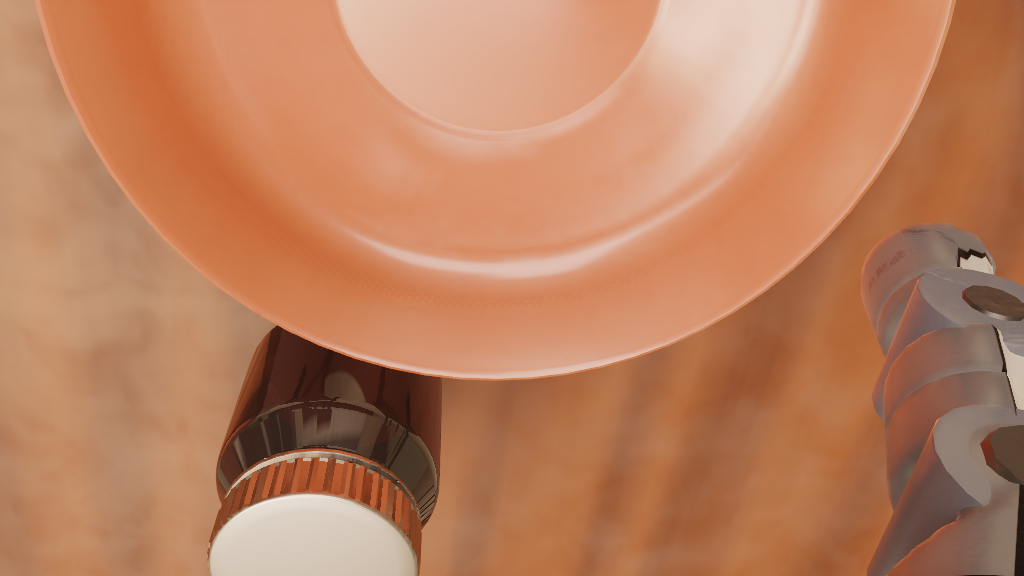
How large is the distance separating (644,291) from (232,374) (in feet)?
0.509

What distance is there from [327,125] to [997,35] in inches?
8.40

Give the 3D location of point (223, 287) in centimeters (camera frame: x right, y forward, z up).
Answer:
(-8.0, 24.9, 0.0)

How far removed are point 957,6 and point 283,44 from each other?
0.206m

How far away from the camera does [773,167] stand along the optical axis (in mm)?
264

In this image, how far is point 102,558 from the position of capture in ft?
1.226

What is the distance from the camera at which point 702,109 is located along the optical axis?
0.268m

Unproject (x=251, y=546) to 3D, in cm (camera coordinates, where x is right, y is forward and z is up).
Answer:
(-7.2, 24.8, -7.2)

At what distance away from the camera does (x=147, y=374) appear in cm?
32.6

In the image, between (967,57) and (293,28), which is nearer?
(293,28)

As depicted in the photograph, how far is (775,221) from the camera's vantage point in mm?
261

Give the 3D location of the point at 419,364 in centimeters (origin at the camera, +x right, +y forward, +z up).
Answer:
(-2.8, 26.8, -2.3)

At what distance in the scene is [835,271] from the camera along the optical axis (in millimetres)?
317

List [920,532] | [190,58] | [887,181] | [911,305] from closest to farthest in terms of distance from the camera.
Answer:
1. [920,532]
2. [911,305]
3. [190,58]
4. [887,181]

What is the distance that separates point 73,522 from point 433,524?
14.5cm

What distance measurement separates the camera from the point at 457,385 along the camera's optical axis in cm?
33.6

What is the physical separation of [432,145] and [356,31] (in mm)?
40

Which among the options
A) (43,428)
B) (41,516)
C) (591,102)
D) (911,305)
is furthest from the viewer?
(41,516)

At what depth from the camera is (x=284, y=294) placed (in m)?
0.260

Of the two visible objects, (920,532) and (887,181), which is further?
(887,181)

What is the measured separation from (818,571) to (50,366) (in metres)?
0.328

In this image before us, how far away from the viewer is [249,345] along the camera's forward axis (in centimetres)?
32.2

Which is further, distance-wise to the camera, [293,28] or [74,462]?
[74,462]
